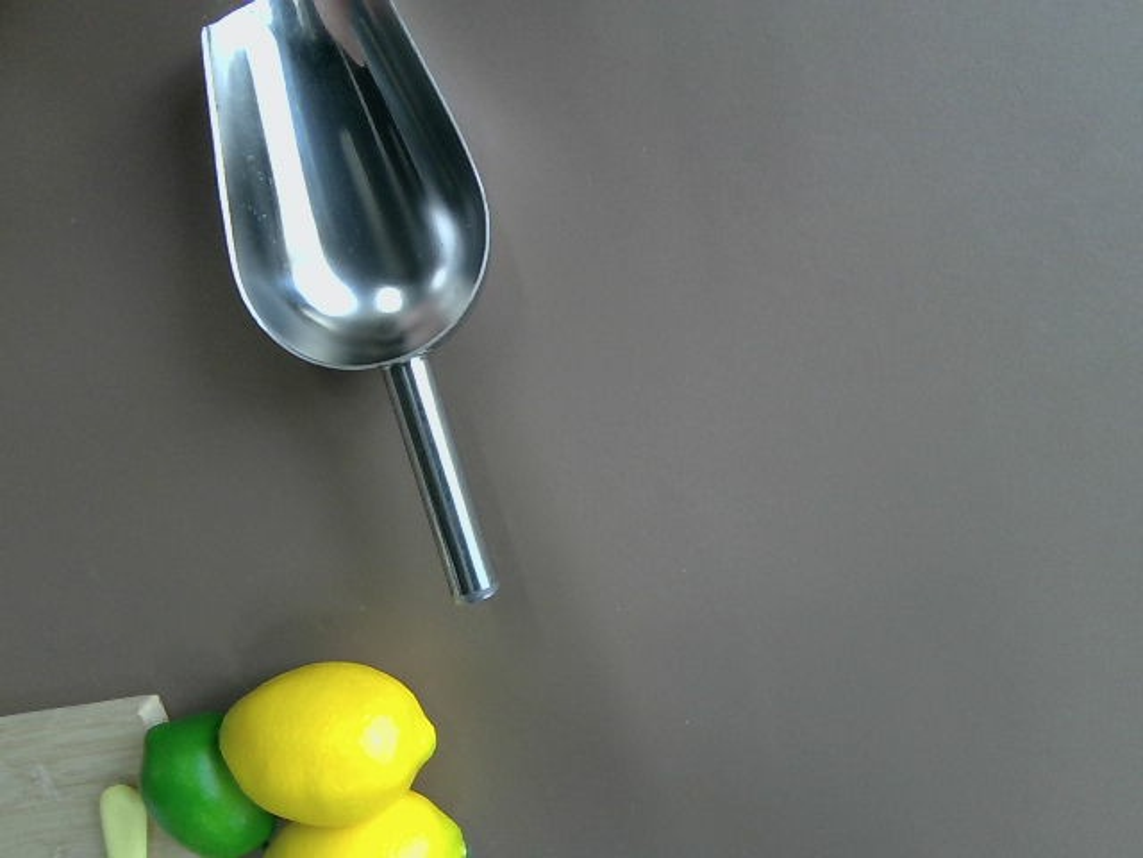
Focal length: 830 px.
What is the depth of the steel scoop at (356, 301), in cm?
31.0
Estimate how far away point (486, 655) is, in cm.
38.5
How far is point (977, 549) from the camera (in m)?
0.359
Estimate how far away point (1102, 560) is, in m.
0.358
